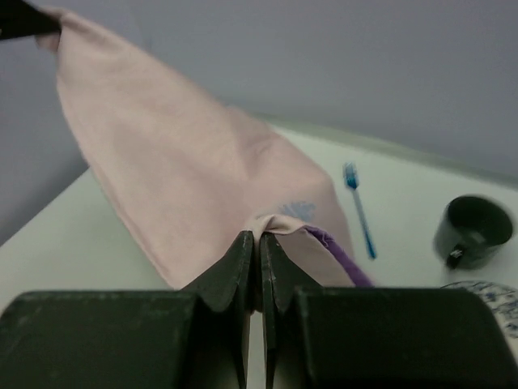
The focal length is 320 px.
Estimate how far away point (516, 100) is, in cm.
51.2
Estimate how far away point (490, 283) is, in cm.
47.5
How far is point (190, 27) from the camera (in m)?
0.747
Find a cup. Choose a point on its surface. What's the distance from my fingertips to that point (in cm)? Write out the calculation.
Where the fingertips would meet: at (256, 238), depth ~ 14.9 cm
Cup: at (475, 226), depth ~ 49.8 cm
Ahead = object depth - fingertip depth = 49.8 - 14.9 = 34.9 cm
Right of the fingertips ~ 34.7 cm
Down from the fingertips ~ 3.2 cm
Distance = sqrt(ahead**2 + right**2 + down**2) = sqrt(34.9**2 + 34.7**2 + 3.2**2) = 49.3 cm
